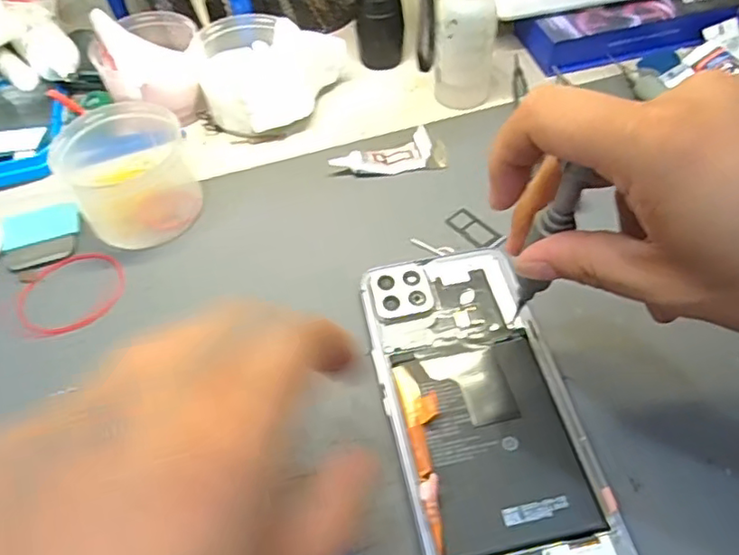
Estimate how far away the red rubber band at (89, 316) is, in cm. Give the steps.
Endpoints: (17, 317), (125, 272)
True span ≈ 5.9 cm
Apparent span = √((125 - 17)² + (317 - 272)²) = 117 px
Focal length ≈ 600 px
Depth = focal length × true span / apparent span = 600 × 5.9 / 117 = 30.3 cm
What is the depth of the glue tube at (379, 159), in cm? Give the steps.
Endpoints: (327, 162), (443, 145)
True span ≈ 6.7 cm
Apparent span = √((443 - 327)² + (162 - 145)²) = 117 px
Depth = focal length × true span / apparent span = 600 × 6.7 / 117 = 34.4 cm
